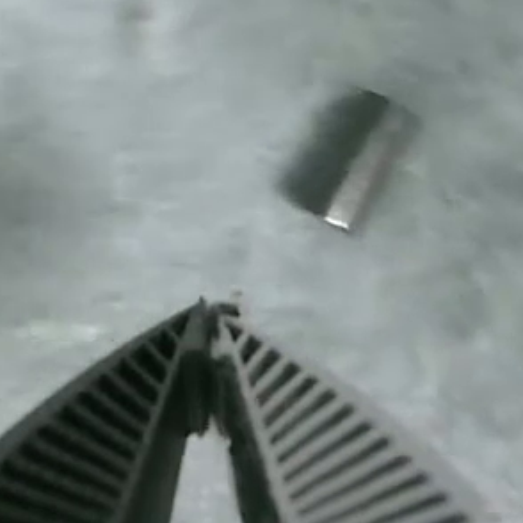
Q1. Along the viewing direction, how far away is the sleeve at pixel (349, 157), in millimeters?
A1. 206 mm

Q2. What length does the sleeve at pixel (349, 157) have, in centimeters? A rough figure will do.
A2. 4 cm

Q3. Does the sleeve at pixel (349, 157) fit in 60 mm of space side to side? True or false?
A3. true

